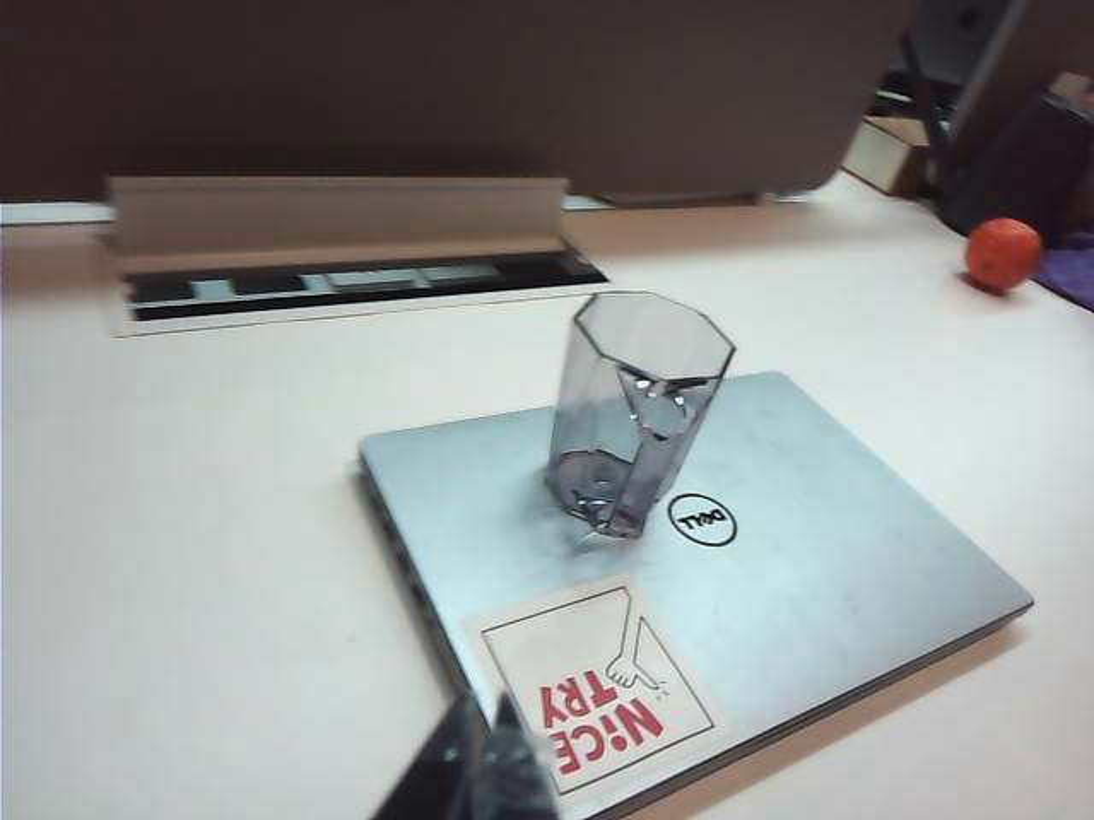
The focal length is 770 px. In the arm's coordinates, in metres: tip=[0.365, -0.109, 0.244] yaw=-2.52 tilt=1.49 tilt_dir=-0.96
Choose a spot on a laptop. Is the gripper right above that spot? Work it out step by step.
Laptop: at (819, 562)
Where the gripper would land: below the picture
Gap right in the picture ≈ 0.183 m
Gap up in the picture ≈ 0.252 m
Picture right, in the arm's axes = (cos(yaw), sin(yaw)) = (cos(-2.52), sin(-2.52)) = (-0.813, -0.582)
Picture up, in the arm's axes = (-sin(yaw), cos(yaw)) = (0.582, -0.813)
Move = gap right * picture right + gap up * picture up = 0.183 * (-0.813, -0.582) + 0.252 * (0.582, -0.813) = (-0.002, -0.311) m
Target = tip + move = (0.365, -0.109) + (-0.002, -0.311) = (0.363, -0.420) m
Length of the move = sqrt((-0.002)^2 + (-0.311)^2) = 0.311 m
Lined up (within 0.02 m)? 0.311 >= 0.02, so no
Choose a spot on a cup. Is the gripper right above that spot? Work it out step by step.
Cup: at (636, 412)
Where the gripper would land: below the picture
Gap right in the picture ≈ 0.059 m
Gap up in the picture ≈ 0.234 m
Picture right, in the arm's axes = (cos(yaw), sin(yaw)) = (cos(-2.52), sin(-2.52)) = (-0.813, -0.582)
Picture up, in the arm's axes = (-sin(yaw), cos(yaw)) = (0.582, -0.813)
Move = gap right * picture right + gap up * picture up = 0.059 * (-0.813, -0.582) + 0.234 * (0.582, -0.813) = (0.088, -0.225) m
Target = tip + move = (0.365, -0.109) + (0.088, -0.225) = (0.453, -0.334) m
Length of the move = sqrt(0.088^2 + (-0.225)^2) = 0.242 m
Lined up (within 0.02 m)? 0.242 >= 0.02, so no
